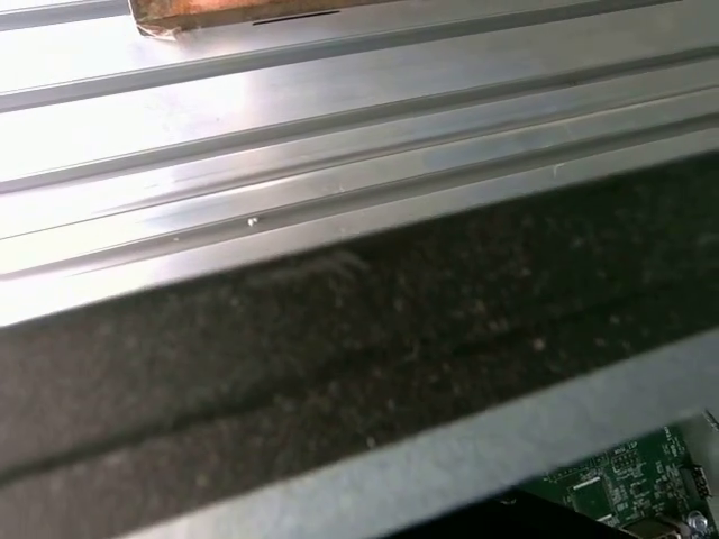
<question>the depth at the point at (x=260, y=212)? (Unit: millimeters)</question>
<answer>About 201 mm</answer>
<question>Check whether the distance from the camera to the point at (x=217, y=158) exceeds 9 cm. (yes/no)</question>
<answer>Yes</answer>
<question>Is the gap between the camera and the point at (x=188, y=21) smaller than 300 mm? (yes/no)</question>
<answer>Yes</answer>
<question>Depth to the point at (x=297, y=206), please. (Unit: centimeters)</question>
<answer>About 20.4 cm</answer>
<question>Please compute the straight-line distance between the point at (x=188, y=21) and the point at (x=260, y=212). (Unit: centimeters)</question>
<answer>About 9.7 cm</answer>
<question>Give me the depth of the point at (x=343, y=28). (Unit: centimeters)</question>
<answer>About 22.2 cm</answer>
